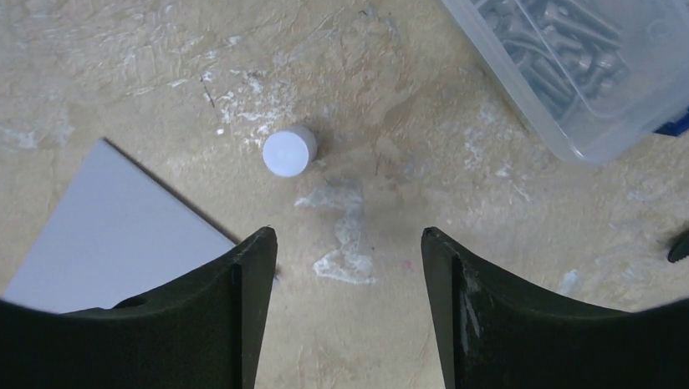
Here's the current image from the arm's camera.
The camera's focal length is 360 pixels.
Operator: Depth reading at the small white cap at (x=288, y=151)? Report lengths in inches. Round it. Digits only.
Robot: 6
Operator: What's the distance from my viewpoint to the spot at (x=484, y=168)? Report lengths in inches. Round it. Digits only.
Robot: 7
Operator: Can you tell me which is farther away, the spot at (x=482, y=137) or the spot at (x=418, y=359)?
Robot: spot at (x=418, y=359)
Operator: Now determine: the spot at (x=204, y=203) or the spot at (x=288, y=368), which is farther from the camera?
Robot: spot at (x=288, y=368)
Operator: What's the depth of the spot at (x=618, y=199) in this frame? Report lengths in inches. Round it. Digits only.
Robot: 7
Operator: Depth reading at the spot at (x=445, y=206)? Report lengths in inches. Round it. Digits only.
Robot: 7
